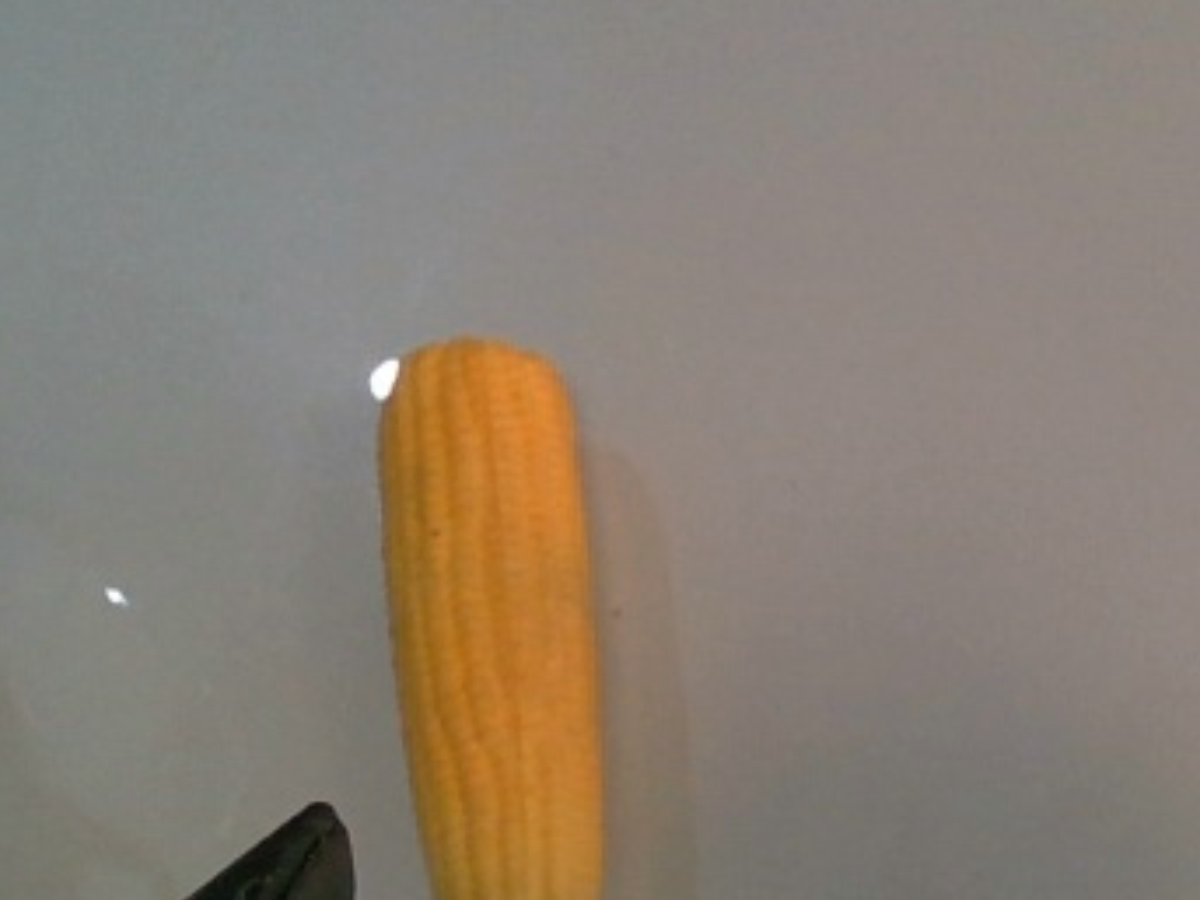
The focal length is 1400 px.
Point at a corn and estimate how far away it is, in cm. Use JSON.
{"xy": [484, 544], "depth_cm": 33.3}
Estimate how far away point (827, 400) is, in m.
0.39
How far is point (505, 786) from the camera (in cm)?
31.5
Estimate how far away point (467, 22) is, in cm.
46.9
